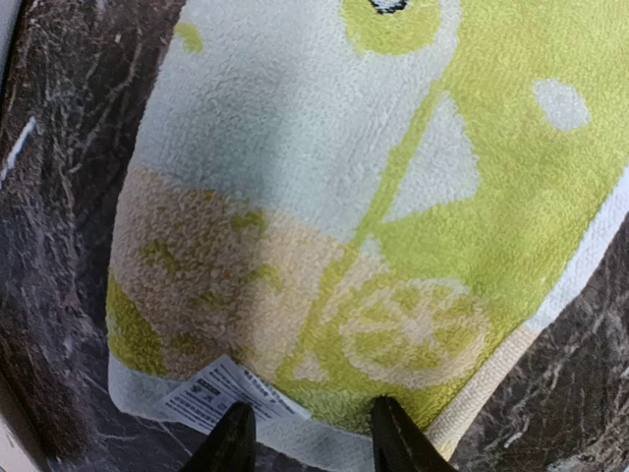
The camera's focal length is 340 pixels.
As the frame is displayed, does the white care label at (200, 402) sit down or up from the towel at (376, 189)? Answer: down
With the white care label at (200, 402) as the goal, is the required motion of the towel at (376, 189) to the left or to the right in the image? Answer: left
